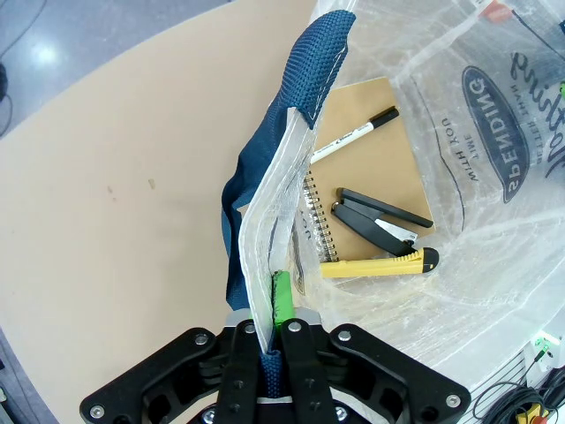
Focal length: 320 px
Quick one: depth of pixel 168,275?
1. 173 centimetres
2. 38 centimetres
3. 81 centimetres
2. 38 centimetres
From this vantage point, how far off is the pen at 353,132?
1. 17 centimetres
2. 36 centimetres
2. 36 centimetres
How far does the camera sit from the black stapler at 380,222?
1. 64 centimetres
2. 35 centimetres
3. 216 centimetres
4. 118 centimetres
2. 35 centimetres
Tell me the distance between the pen at 353,132 and the brown spiral notebook at 371,150.
1. 5 centimetres
2. 3 centimetres
2. 3 centimetres
The brown spiral notebook at 371,150 — depth?
1. 80 centimetres
2. 37 centimetres
2. 37 centimetres
What's the range from the camera to the yellow cutter at 380,263?
1. 35 centimetres
2. 58 centimetres
3. 163 centimetres
4. 97 centimetres
1. 35 centimetres
